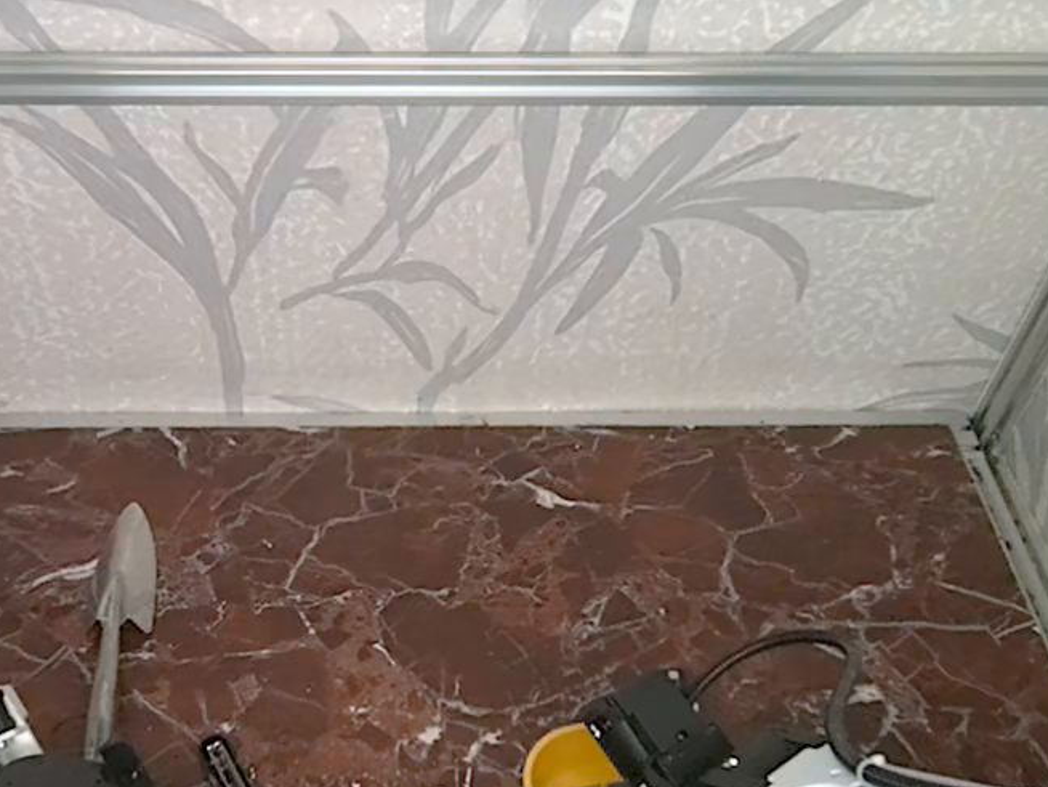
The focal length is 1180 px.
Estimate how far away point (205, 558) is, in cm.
112.4
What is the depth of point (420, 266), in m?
1.139
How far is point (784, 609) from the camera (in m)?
1.099
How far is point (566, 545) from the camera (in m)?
1.144
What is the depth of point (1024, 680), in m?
1.049
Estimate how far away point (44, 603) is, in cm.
109.5
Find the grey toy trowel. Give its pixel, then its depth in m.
(130, 590), 1.074 m
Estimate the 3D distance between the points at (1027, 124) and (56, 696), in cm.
98.0
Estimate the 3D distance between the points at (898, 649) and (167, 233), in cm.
77.2
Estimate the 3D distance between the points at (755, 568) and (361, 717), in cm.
40.9
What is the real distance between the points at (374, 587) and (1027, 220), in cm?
70.0
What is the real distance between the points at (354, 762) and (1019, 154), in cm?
79.6
